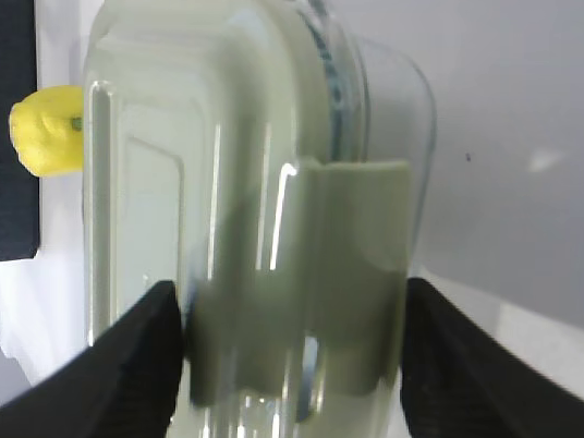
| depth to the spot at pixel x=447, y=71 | 13cm. |
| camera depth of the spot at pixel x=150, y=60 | 12cm. |
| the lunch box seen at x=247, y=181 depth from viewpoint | 10cm. |
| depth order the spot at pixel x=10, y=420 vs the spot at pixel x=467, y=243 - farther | The spot at pixel x=467, y=243. |
